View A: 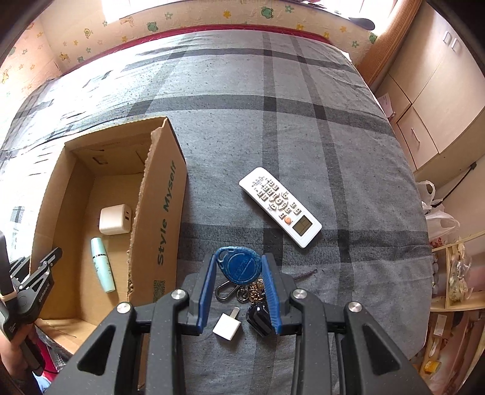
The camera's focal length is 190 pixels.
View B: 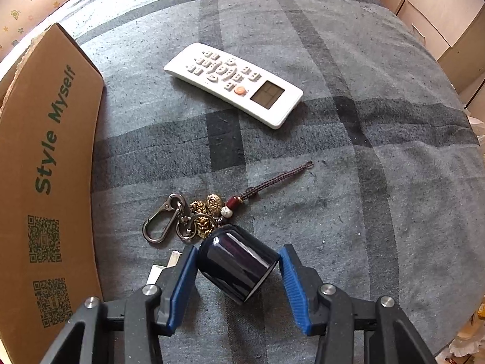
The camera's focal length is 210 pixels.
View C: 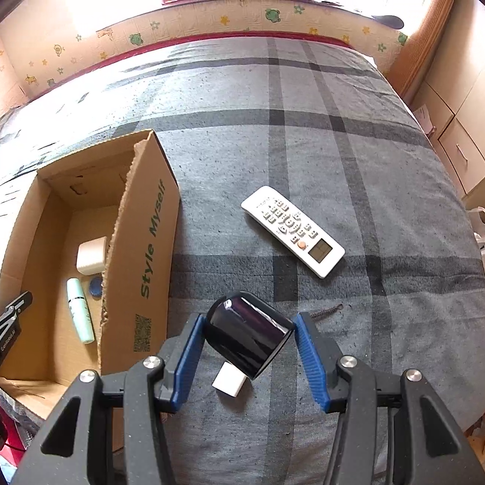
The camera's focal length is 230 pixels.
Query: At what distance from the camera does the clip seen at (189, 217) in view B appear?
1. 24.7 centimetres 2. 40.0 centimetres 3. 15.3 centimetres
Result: 3. 15.3 centimetres
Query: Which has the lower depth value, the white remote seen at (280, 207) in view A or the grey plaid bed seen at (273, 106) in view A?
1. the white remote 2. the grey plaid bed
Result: 1. the white remote
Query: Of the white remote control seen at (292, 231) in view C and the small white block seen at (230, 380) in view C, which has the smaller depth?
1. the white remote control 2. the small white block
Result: 2. the small white block
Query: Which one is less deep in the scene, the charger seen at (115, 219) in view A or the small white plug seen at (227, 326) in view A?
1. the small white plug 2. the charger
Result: 1. the small white plug
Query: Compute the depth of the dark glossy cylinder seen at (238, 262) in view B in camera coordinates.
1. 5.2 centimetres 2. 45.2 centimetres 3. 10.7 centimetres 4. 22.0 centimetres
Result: 3. 10.7 centimetres
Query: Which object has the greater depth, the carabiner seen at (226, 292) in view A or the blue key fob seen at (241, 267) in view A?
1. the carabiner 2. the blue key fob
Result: 1. the carabiner
